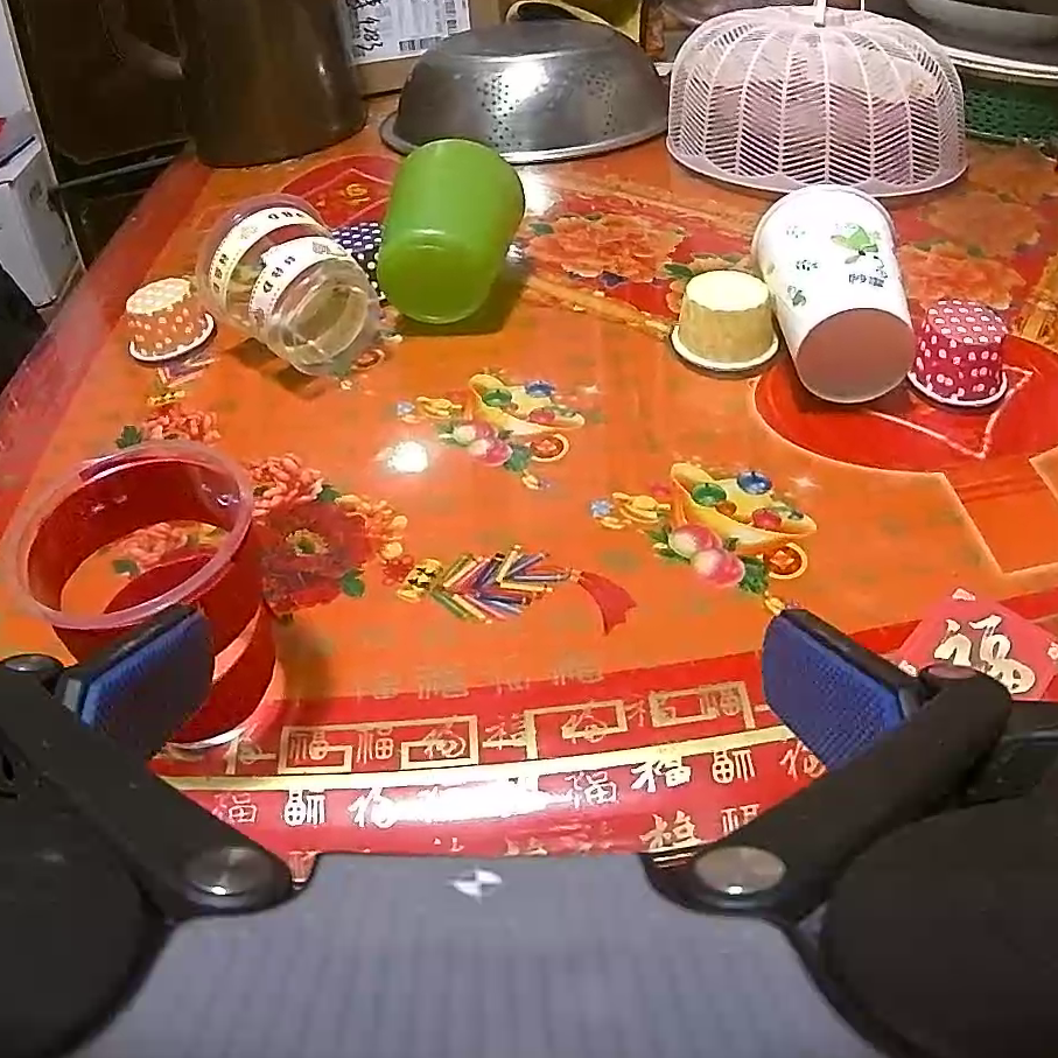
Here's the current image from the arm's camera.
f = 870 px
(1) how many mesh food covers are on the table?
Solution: just one
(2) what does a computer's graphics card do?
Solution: it handles drawing the images that show up on the screen.
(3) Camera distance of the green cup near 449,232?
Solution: The estimated depth of the green cup near 449,232 from the camera is 40.3cm.
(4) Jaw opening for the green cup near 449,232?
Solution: The green cup near 449,232 has a width of 6.5cm.
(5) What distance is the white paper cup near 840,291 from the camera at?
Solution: Along the camera's viewing axis, the white paper cup near 840,291 is 32.1cm out.
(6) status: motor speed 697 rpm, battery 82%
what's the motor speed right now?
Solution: 697 rpm
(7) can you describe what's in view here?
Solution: a gripper with blue pads is facing a table with a bright red and orange festive cover. several cups and small paper baking cups are spread over it, some upside down and some tipped over. at the back there's a metal colander and a pink mesh food cover.
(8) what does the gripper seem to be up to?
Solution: it looks like it's sorting or picking up cups on a table.
